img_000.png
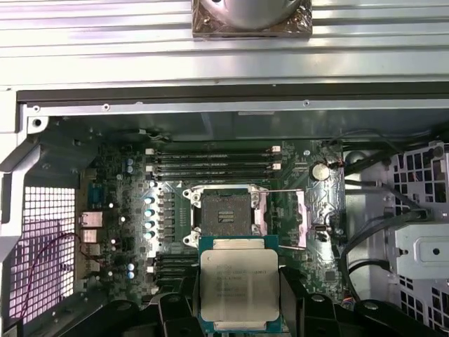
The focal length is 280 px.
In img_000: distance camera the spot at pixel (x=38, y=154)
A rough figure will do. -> 21 centimetres
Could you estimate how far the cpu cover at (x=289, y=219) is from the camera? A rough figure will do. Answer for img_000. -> 33 centimetres
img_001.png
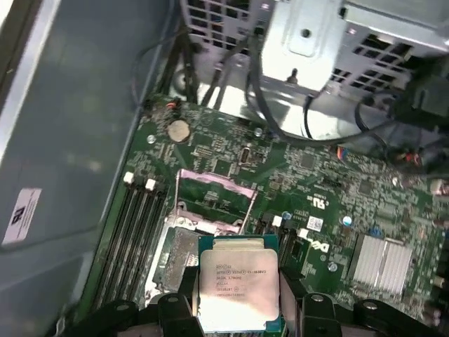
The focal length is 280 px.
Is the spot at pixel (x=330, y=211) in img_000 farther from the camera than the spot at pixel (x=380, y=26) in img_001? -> yes
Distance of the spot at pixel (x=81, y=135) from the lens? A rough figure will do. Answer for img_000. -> 26 centimetres
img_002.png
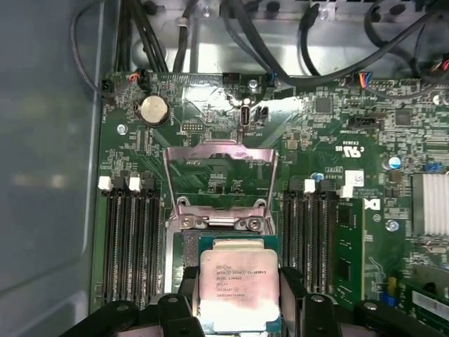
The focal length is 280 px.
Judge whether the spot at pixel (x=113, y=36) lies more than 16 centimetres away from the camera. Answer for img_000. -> yes
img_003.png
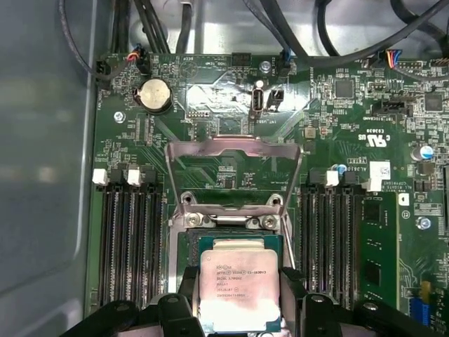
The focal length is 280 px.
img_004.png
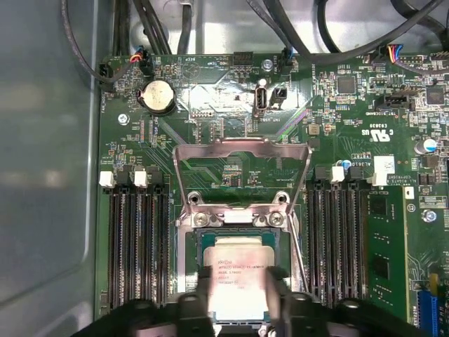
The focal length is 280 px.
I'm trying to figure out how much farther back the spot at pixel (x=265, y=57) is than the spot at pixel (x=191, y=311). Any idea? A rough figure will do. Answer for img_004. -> 8 centimetres
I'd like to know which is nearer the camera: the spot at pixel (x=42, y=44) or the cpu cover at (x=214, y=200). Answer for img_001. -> the spot at pixel (x=42, y=44)
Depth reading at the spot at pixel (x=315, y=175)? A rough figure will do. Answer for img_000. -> 33 centimetres
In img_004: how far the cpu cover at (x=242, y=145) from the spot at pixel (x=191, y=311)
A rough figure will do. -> 11 centimetres
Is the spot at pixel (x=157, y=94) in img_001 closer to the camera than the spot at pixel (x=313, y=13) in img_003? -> no
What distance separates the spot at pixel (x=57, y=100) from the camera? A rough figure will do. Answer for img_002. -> 16 centimetres
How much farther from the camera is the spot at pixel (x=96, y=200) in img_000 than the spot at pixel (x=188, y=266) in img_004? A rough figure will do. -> 16 centimetres
